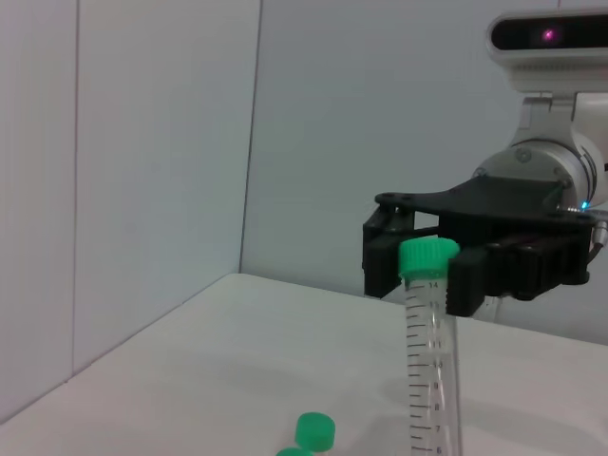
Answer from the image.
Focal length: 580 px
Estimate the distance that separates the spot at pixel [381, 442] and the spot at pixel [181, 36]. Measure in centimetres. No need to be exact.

The segment joining the spot at pixel [381, 442] and the spot at pixel [181, 36] has a length of 46 cm.

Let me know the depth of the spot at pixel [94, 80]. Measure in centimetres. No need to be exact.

Measured from the camera, the spot at pixel [94, 80] is 50 cm away.

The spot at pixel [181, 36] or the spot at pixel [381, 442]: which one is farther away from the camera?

Looking at the spot at pixel [181, 36] and the spot at pixel [381, 442], the one further back is the spot at pixel [181, 36].

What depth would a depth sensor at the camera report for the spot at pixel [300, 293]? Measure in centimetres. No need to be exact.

In this image, the depth of the spot at pixel [300, 293] is roughly 84 cm.

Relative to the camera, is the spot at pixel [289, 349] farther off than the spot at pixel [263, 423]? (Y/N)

Y

